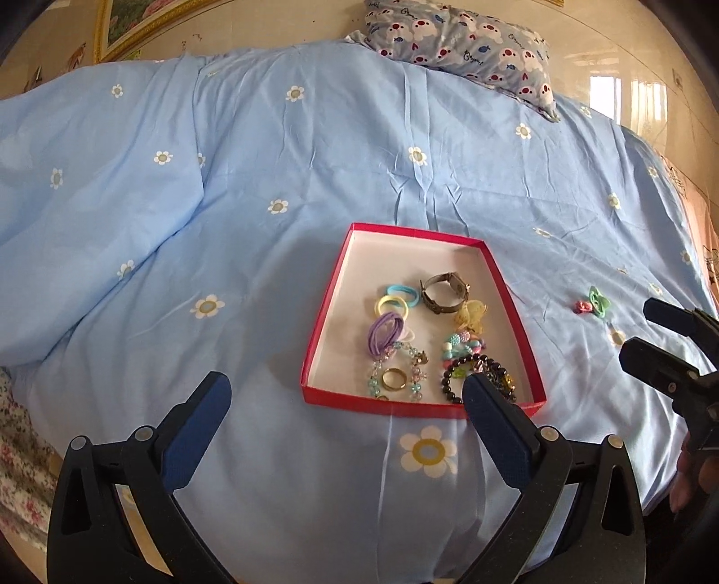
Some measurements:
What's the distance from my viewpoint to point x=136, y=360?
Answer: roughly 263 mm
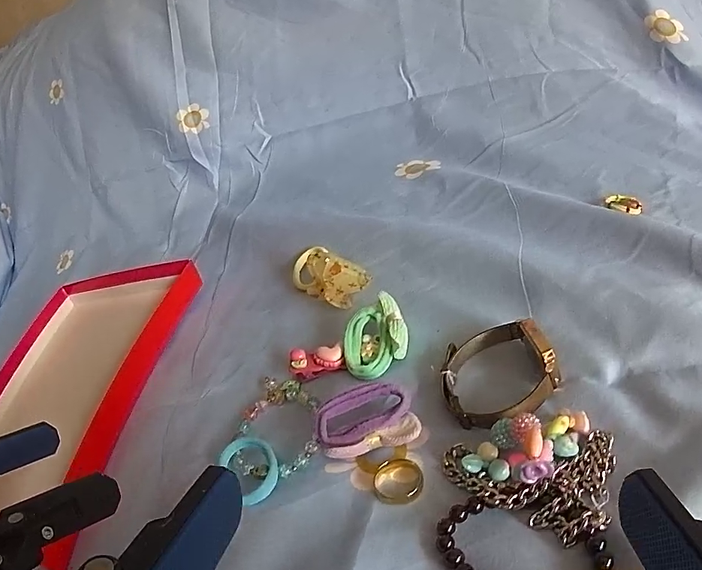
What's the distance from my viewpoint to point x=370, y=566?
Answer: roughly 161 mm
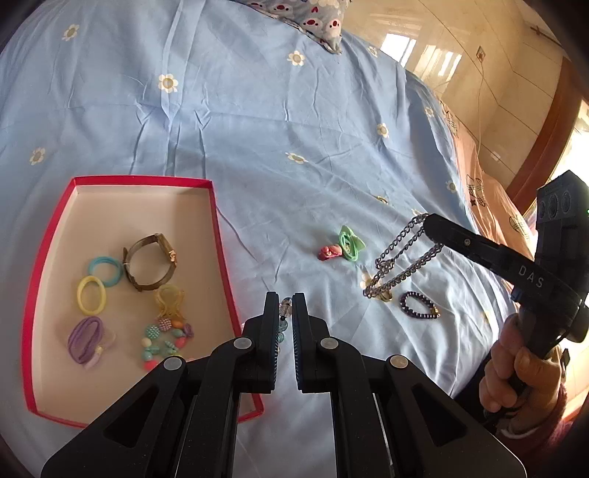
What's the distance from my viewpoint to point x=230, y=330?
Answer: roughly 201 mm
